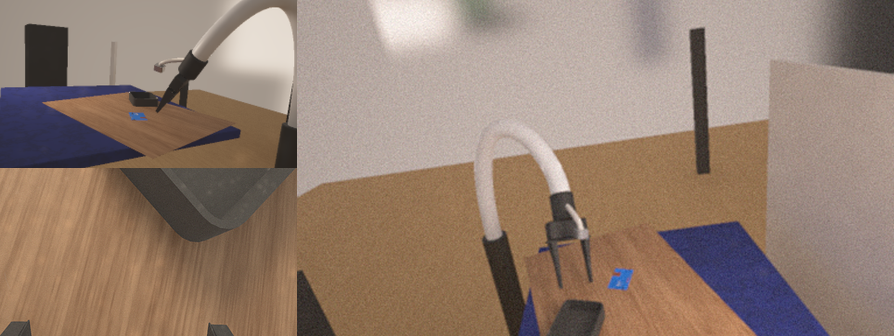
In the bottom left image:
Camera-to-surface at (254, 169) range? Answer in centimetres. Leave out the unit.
20.1
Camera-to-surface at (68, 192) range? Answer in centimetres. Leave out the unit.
15.8
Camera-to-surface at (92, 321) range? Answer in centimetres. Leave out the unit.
15.0
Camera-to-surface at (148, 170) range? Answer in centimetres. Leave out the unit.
15.3
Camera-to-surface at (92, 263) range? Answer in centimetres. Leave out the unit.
15.6
